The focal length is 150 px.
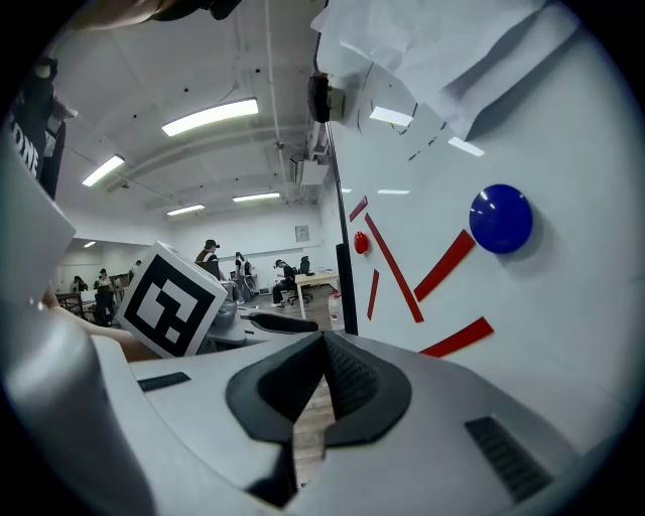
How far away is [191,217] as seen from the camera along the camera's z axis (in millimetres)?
3580

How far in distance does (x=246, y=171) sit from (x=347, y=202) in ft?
12.500

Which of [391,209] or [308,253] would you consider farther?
[308,253]

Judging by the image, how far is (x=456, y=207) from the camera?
0.219 ft

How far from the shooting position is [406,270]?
0.118 meters

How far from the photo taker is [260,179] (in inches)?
134.99

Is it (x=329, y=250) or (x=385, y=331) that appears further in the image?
(x=329, y=250)

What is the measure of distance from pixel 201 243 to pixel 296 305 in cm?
331.2

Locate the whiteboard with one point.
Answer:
(564,286)

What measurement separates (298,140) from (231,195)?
2.336m

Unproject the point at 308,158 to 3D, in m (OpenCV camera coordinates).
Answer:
(-0.295, -1.881, 2.575)

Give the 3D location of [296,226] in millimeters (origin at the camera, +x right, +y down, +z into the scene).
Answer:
(-775, -882, 4160)

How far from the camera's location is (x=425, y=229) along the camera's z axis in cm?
9.2

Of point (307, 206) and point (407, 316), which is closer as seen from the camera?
point (407, 316)

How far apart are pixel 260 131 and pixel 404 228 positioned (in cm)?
305.1

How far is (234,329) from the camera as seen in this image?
106 millimetres

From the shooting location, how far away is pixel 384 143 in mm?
115

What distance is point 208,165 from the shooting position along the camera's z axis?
244.9 centimetres
